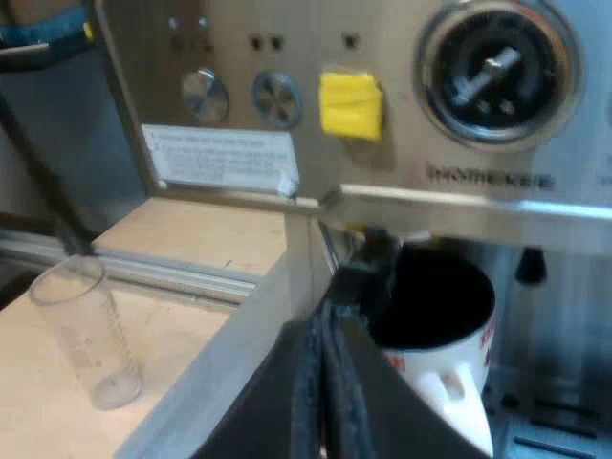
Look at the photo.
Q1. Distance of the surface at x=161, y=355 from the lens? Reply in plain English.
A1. The distance from the camera to the surface at x=161, y=355 is 526 mm.

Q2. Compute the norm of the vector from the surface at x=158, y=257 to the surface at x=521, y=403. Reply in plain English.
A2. A string stretched from the surface at x=158, y=257 to the surface at x=521, y=403 would measure 437 mm.

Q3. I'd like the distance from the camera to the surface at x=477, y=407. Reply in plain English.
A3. The camera depth at the surface at x=477, y=407 is 258 mm.

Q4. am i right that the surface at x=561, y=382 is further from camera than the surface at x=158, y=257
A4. No.

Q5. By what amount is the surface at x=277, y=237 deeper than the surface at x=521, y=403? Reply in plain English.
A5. The surface at x=277, y=237 is more remote from the camera than the surface at x=521, y=403 by 307 mm.

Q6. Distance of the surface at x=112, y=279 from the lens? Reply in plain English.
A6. From the viewpoint of this photo, the surface at x=112, y=279 is 643 mm away.

